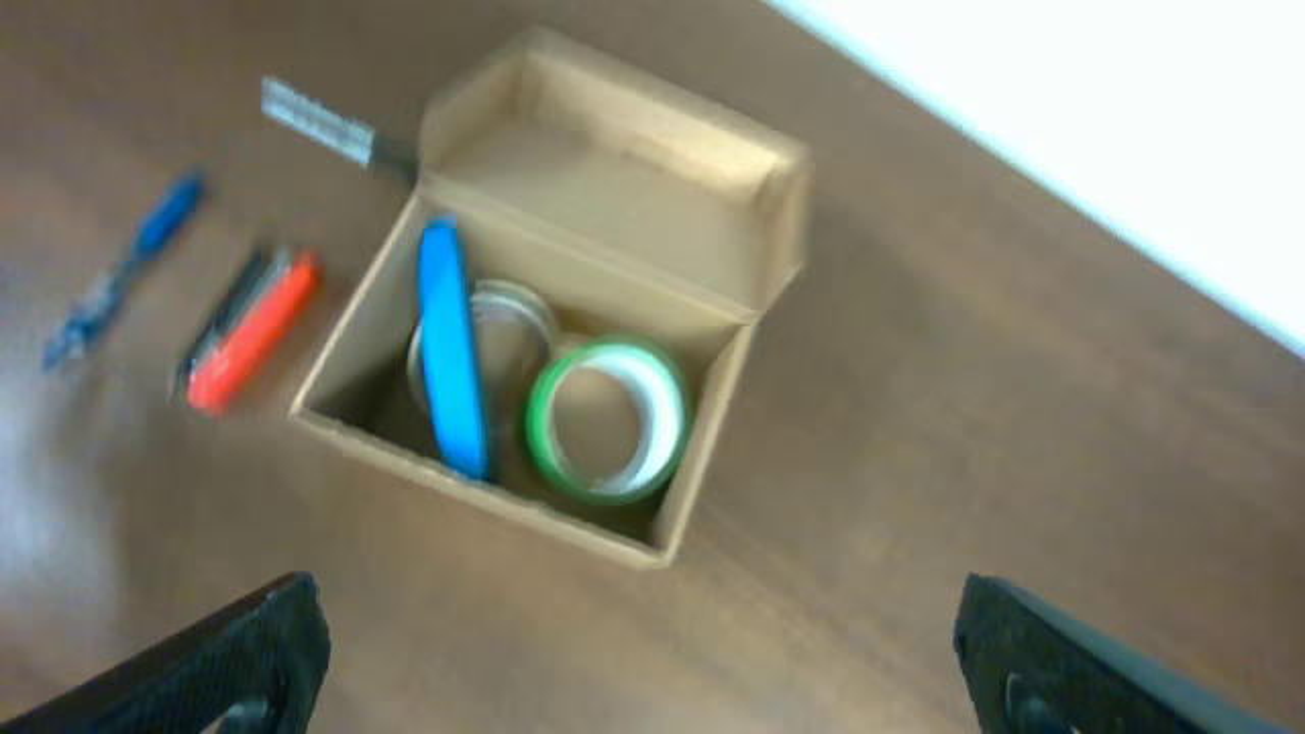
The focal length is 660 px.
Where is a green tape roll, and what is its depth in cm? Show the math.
Location: (622, 357)
Opposite edges: (608, 337), (608, 504)
Apparent size = 504 - 337 = 167 px
Actual size ≈ 9.2 cm
Depth = focal length × actual size / apparent size = 660 × 9.2 / 167 = 36.4 cm
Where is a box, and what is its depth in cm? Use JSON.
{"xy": [622, 194], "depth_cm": 39.8}
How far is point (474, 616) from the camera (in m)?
0.385
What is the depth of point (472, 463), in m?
0.332
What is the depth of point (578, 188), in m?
0.387
